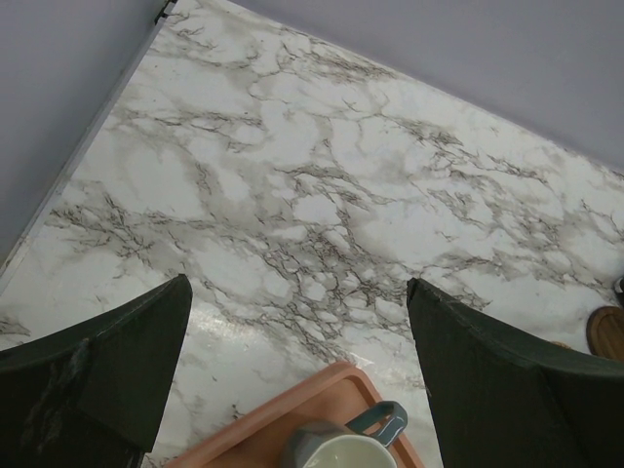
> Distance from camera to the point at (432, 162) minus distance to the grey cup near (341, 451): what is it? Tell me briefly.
By about 9.8 inches.
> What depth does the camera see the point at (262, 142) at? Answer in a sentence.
It's 18.6 inches away.
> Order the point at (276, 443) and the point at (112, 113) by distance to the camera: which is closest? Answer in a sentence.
The point at (276, 443) sits closer.
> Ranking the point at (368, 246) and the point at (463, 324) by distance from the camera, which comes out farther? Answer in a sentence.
It's the point at (368, 246).
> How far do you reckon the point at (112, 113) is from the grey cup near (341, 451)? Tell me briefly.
roughly 16.9 inches
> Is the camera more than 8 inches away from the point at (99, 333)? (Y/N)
N
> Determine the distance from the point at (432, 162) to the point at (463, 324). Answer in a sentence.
It comes to 18.2 inches.
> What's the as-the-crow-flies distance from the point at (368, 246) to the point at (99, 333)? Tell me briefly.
Roughly 15.4 inches.
